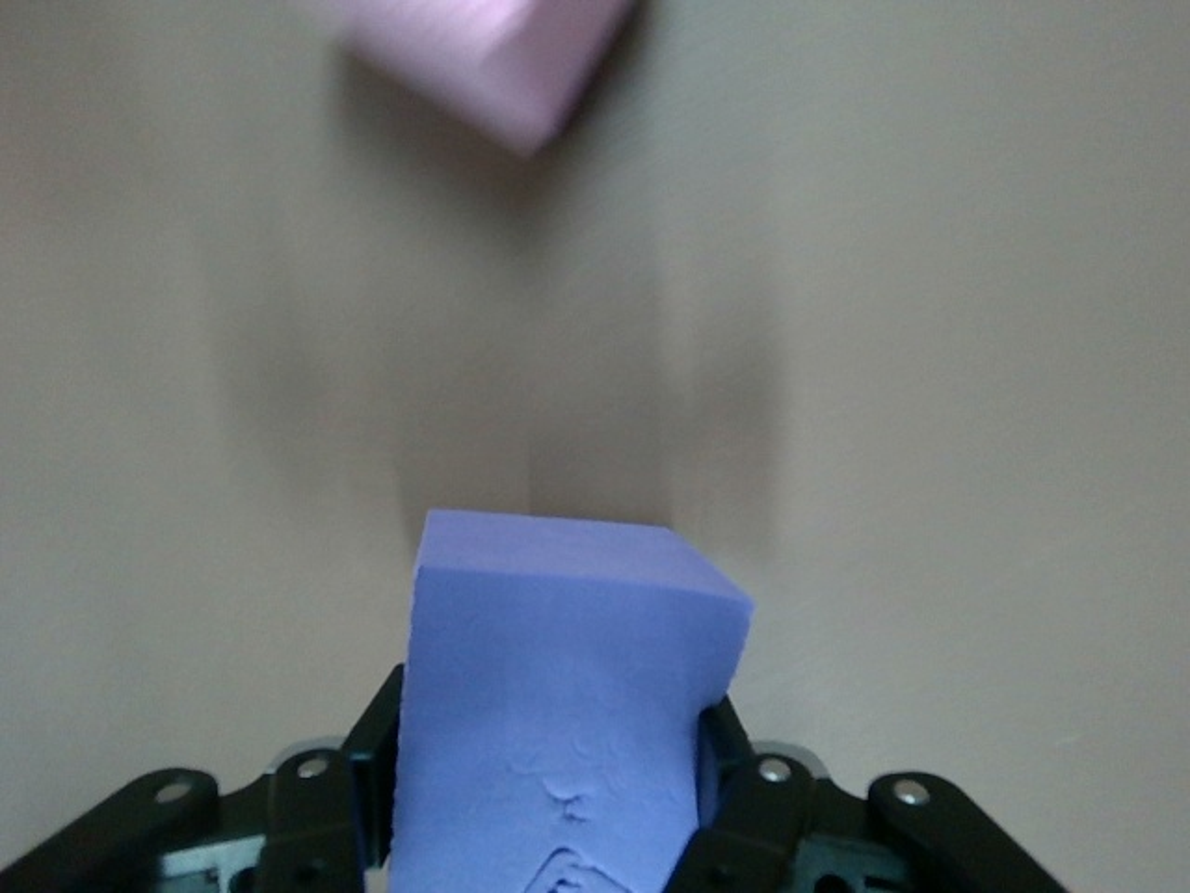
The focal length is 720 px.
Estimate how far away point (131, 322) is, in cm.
18.8
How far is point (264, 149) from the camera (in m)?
0.18
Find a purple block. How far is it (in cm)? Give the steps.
Position in the image: (571, 642)
Edges: (404, 700), (695, 722)
Size in pixels = sqrt((695 - 404)^2 + (722 - 700)^2) = 292 px
True size ≈ 5.0 cm
Depth = focal length * true size / size in pixels = 720 * 5.0 / 292 = 12.3 cm
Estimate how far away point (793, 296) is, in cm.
18.2
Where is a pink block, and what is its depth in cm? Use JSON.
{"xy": [506, 64], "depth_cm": 13.0}
